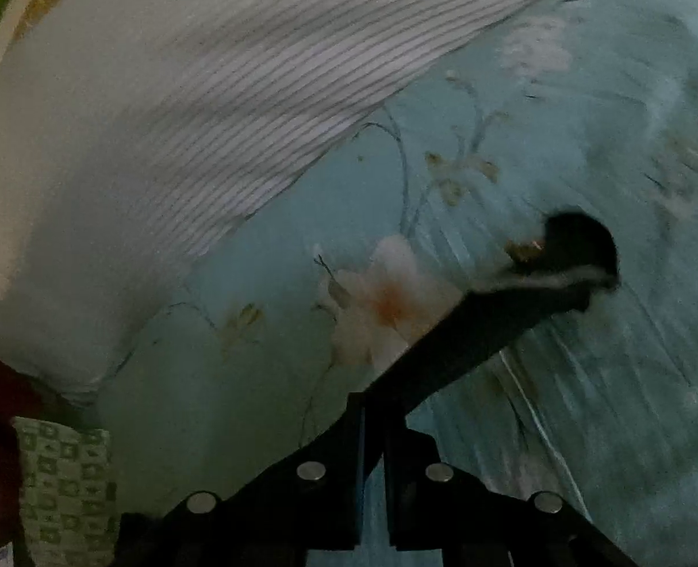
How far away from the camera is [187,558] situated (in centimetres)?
4.9

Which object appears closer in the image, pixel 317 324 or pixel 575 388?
pixel 575 388

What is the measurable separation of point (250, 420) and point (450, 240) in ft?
0.756

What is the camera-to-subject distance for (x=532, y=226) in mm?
181

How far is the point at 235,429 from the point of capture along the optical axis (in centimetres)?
30.7

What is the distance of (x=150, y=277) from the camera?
0.383m

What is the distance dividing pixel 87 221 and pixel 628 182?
1.557ft

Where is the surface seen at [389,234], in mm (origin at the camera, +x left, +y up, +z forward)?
(-28, 34, 245)

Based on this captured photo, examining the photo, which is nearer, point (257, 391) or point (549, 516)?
point (549, 516)

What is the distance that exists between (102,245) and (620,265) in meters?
0.466

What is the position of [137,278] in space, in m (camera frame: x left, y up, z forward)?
(0.259, 0.011, 0.378)

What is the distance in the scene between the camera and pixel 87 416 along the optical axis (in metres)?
0.542

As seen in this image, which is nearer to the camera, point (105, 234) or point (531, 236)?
point (531, 236)

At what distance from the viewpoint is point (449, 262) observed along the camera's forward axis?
0.212 meters

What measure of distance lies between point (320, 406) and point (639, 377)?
0.213 metres

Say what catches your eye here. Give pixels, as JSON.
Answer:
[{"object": "pants", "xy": [490, 329]}, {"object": "white ribbed blanket", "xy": [202, 105]}]

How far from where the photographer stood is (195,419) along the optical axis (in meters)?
0.351

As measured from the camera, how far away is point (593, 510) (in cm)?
11.7
